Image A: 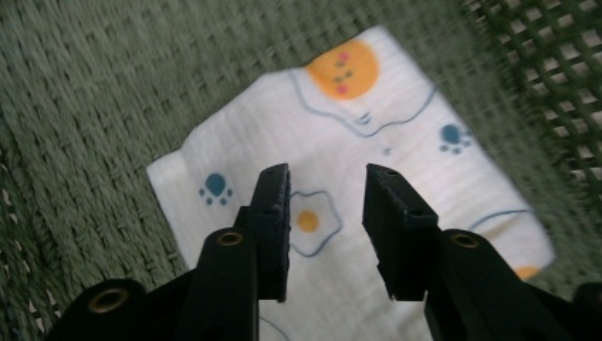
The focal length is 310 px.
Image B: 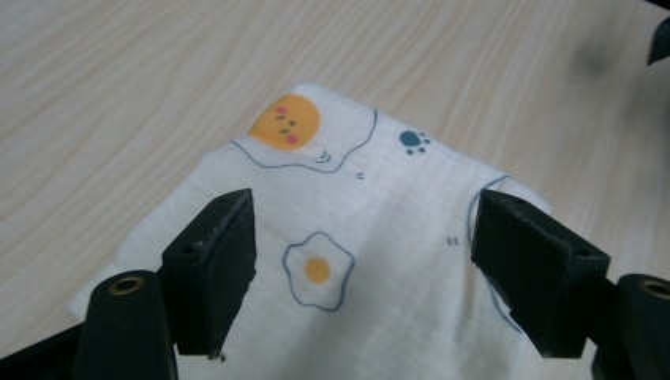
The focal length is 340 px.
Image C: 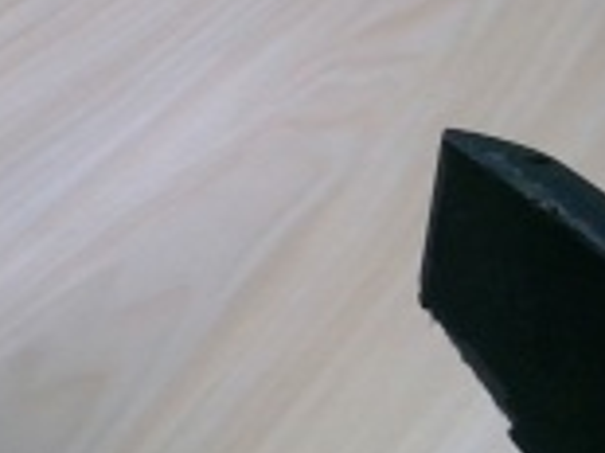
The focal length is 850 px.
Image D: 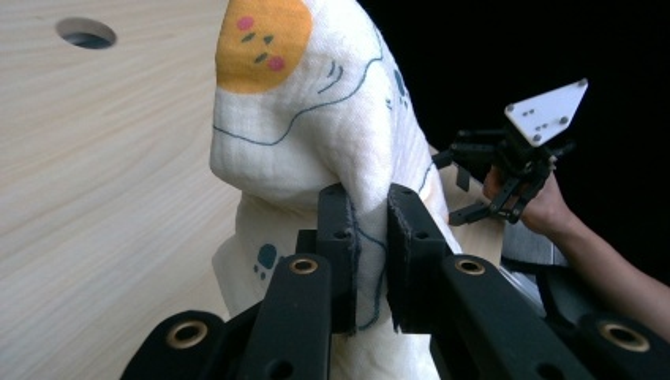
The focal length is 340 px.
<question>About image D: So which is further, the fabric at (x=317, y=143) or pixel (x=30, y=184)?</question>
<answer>pixel (x=30, y=184)</answer>
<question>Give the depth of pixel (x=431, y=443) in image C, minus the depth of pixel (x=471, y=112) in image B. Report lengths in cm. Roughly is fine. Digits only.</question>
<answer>9</answer>
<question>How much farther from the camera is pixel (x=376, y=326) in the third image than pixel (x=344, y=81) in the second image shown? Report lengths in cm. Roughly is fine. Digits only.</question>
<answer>10</answer>
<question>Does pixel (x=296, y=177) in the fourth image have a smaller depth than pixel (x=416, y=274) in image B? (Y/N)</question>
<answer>Y</answer>
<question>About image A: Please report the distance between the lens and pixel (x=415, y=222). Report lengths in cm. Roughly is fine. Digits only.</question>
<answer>7</answer>
